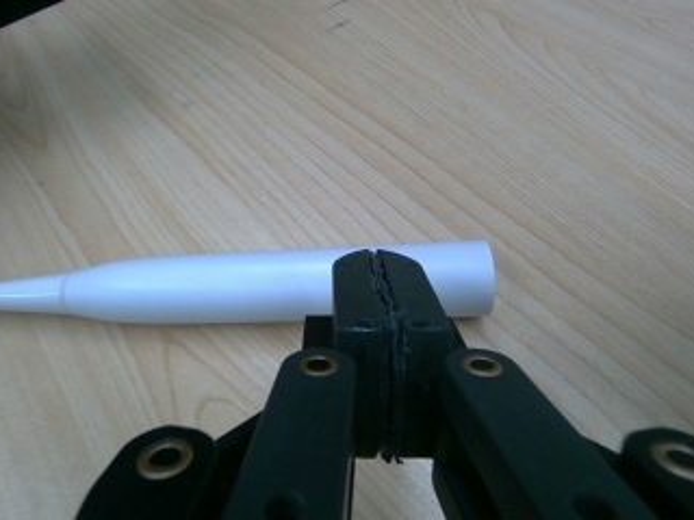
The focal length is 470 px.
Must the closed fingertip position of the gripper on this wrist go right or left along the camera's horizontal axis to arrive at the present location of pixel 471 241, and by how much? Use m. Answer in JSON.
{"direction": "right", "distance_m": 0.036}

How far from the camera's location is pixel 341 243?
187mm

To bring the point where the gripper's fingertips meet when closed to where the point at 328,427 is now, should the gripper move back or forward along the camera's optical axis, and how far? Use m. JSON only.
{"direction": "back", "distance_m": 0.055}

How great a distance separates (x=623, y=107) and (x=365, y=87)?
0.119 meters

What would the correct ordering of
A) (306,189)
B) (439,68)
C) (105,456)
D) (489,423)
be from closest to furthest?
(489,423), (105,456), (306,189), (439,68)

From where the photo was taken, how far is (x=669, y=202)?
0.607 feet

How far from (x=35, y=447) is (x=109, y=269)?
0.063m

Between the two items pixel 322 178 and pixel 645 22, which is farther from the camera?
pixel 645 22

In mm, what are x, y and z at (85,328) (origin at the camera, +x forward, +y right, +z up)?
(175, -99, -26)

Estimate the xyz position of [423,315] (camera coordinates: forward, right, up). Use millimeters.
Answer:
(79, 13, -9)

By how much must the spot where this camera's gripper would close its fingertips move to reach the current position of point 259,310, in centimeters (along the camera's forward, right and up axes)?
(4.6, -3.5, -1.1)

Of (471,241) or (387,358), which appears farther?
(471,241)

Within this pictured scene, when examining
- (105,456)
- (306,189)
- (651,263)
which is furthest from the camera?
(306,189)

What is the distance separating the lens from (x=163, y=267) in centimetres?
16.2

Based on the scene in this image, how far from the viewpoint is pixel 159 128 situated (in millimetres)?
234

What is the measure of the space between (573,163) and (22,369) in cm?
23.1

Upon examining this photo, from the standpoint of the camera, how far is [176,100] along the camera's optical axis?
0.245 metres

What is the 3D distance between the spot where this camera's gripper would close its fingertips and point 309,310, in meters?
0.051

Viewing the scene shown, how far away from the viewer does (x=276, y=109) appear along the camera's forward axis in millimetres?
235

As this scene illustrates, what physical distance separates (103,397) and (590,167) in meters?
0.208

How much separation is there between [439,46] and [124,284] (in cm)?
19.8

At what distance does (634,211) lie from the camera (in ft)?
0.605

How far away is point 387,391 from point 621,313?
121 millimetres

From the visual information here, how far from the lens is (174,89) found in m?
0.251

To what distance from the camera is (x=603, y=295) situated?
0.544 feet

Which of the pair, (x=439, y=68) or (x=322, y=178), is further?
(x=439, y=68)

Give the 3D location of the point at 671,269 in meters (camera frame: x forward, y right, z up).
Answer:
(0.169, 0.115, -0.003)
